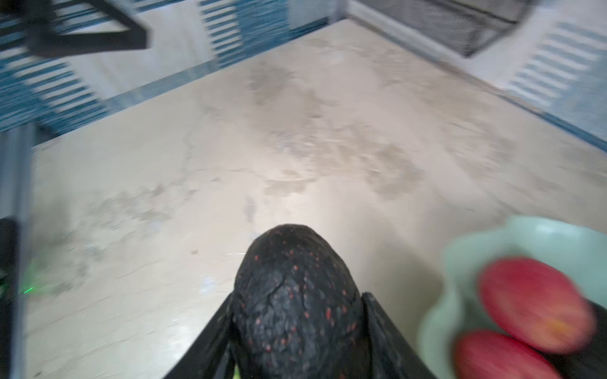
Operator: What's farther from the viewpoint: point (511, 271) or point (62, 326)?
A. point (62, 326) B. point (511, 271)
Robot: A.
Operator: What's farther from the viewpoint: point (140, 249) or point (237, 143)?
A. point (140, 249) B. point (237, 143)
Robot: B.
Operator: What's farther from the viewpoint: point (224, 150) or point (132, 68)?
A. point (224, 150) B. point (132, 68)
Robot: B.
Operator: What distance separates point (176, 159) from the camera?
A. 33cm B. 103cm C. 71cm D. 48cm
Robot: A.
